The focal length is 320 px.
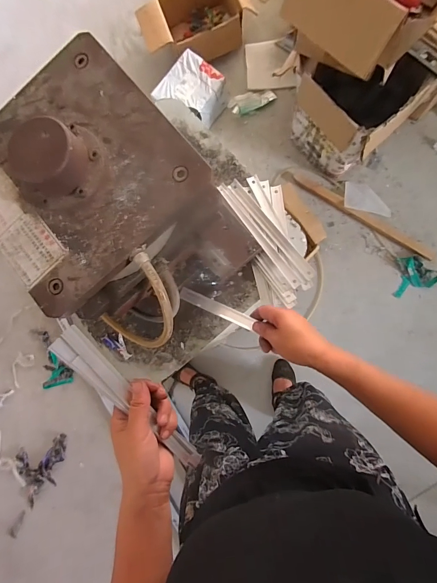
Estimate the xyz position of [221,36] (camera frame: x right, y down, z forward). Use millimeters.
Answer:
(14, -1115, 1492)

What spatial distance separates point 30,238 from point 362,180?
4.757 feet

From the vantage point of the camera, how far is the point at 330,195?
145.0 centimetres

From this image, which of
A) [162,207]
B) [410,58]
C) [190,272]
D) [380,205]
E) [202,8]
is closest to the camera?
[162,207]

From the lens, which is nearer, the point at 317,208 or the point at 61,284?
the point at 61,284

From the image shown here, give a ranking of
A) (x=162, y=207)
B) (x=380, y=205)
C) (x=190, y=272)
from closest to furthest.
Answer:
(x=162, y=207)
(x=190, y=272)
(x=380, y=205)

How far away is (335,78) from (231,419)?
4.536 feet

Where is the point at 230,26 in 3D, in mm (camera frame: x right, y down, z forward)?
(54, -1153, 1488)

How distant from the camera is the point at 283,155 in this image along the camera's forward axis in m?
1.522

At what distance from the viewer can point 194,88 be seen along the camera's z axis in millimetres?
1413

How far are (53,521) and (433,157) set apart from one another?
241.1cm

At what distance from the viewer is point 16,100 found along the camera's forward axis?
1.204 ft

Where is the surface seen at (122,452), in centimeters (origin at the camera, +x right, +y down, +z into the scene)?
(-10.8, 18.2, 35.5)

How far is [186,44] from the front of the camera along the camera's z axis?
1472 millimetres

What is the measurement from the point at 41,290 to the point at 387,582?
0.408 metres

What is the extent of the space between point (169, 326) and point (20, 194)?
0.692 feet

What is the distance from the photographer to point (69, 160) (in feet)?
0.999

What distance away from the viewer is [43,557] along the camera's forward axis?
1.461 metres

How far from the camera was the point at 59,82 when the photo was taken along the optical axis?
1.183 feet

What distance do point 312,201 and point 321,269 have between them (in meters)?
0.305

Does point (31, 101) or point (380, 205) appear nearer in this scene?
point (31, 101)

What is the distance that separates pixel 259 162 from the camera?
1.525 metres
